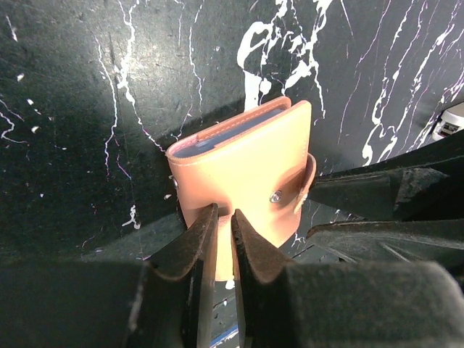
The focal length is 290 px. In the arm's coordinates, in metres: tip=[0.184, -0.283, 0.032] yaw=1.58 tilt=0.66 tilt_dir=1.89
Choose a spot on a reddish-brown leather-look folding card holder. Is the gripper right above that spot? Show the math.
Reddish-brown leather-look folding card holder: at (249, 163)
Where the gripper would land: (223, 212)
Gap right in the picture ≈ 0.014 m
Gap up in the picture ≈ 0.027 m
Picture right, in the arm's axes = (cos(yaw), sin(yaw)) = (cos(1.58), sin(1.58)) = (-0.009, 1.000)
Picture up, in the arm's axes = (-sin(yaw), cos(yaw)) = (-1.000, -0.009)
Move = gap right * picture right + gap up * picture up = 0.014 * (-0.009, 1.000) + 0.027 * (-1.000, -0.009) = (-0.027, 0.014) m
New position = tip + move = (0.184, -0.283) + (-0.027, 0.014) = (0.157, -0.269) m
Length of the move = sqrt((-0.027)^2 + 0.014^2) = 0.030 m
Lined up (within 0.02 m)? 0.030 >= 0.02, so no
